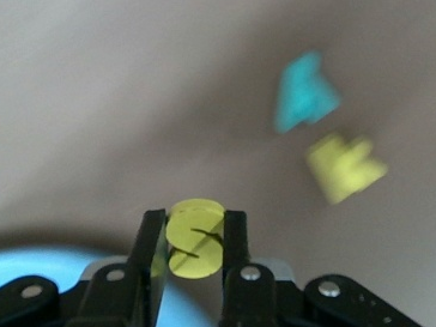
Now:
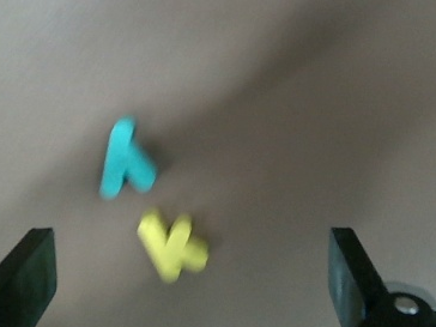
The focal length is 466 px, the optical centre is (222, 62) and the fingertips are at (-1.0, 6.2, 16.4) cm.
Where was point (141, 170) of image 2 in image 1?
[321, 101]
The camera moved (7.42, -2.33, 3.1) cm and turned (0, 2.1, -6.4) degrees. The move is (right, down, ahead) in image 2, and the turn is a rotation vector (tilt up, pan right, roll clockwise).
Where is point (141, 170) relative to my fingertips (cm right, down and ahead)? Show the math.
Match in image 1: (321, 101)
Lens distortion: small
Without the rotation = (321, 101) rotated by (0, -2.1, 6.4) degrees = (298, 111)
Shift in x = 298 - 141 = 157 px
Pixels from centre = 298 - 222 = 76 px
Depth = (focal length * move right - pixels from centre * move ahead) / shift = (466 * 7.42 - 76 * 3.1) / 157 = (3457.72 - 235.6) / 157 = 3222.12 / 157 = 20.5 cm
Right of the camera = (x - centre x) * depth / focal length = (141 - 222) * 20.5 / 466 = -3.6 cm
Down from the camera = (y - centre y) * depth / focal length = (170 - 62) * 20.5 / 466 = 4.8 cm
Offset = (right, down, depth) - fingertips = (-3.6, 4.8, 20.5) - (-1.0, 6.2, 16.4) = (-2.6, -1.4, 4.1) cm
Between the fingers? no
